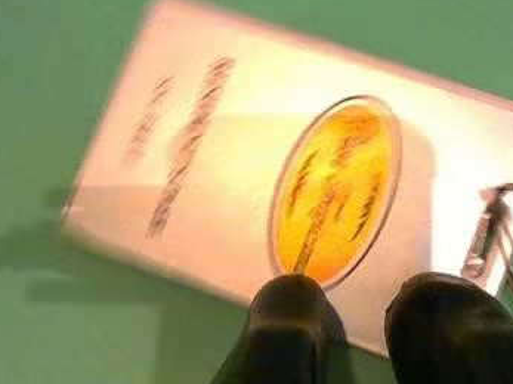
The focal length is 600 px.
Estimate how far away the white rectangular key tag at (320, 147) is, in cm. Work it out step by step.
Physical size ≈ 4.6 cm
Opposite edges: (273, 277), (354, 54)
Size in the image = √((354 - 273)² + (277 - 54)²) = 237 px
Depth = focal length · physical size / size in the image = 600 · 4.6 / 237 = 11.6 cm
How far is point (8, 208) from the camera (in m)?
0.120
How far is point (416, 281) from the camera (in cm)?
10.3
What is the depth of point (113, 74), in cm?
12.5
